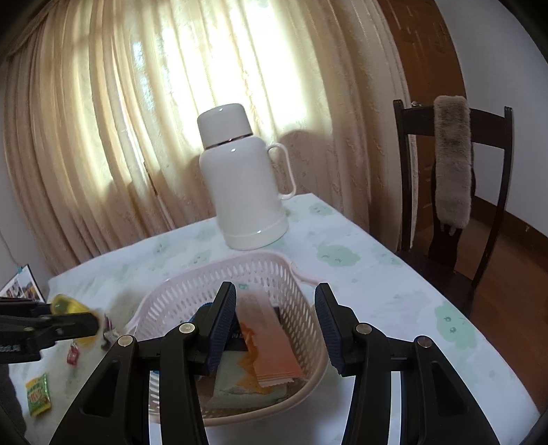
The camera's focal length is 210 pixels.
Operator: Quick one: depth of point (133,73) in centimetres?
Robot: 57.5
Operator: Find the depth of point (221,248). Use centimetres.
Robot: 39.2
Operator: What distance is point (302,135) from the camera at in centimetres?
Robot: 91.3
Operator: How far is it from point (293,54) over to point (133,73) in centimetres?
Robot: 68.3
